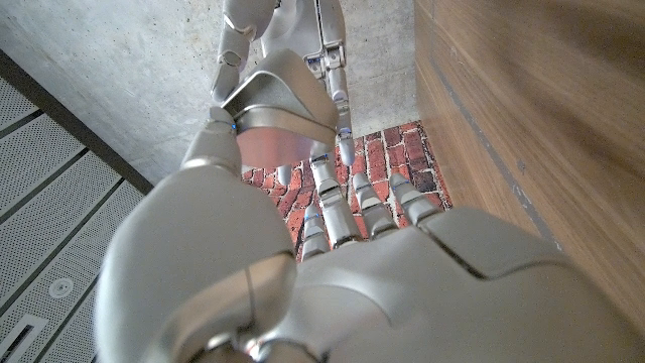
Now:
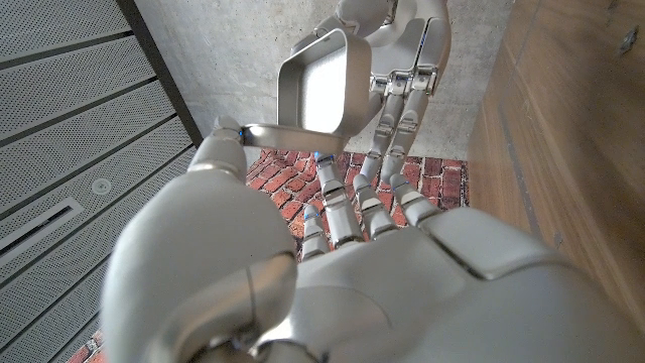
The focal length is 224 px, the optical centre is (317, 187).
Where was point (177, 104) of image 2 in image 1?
[120, 168]
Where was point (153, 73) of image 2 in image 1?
[81, 145]
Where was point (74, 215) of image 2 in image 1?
[37, 333]
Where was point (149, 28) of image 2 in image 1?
[60, 100]
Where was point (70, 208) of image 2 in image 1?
[30, 327]
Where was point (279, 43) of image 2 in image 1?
[207, 70]
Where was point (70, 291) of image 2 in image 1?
out of view
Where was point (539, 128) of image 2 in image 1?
[471, 69]
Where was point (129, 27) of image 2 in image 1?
[35, 107]
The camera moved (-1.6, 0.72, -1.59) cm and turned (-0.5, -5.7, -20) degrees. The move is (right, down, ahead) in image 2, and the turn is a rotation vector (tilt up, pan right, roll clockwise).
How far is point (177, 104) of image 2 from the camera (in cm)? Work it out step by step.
In image 1: (120, 168)
Lens distortion: small, but non-square pixels can throw off triangulation
Depth: about 129.9 cm
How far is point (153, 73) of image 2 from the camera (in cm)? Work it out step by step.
In image 1: (81, 145)
Lens distortion: small, but non-square pixels can throw off triangulation
Depth: about 117.8 cm
